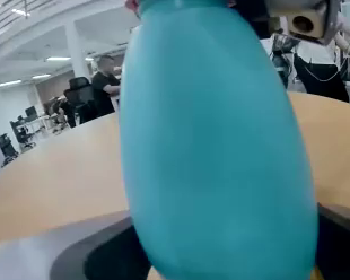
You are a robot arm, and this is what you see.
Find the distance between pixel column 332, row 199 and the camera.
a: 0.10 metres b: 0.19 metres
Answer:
a
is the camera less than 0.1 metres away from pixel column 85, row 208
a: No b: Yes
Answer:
a
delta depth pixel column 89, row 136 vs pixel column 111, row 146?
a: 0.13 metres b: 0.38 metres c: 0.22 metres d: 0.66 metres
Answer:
a
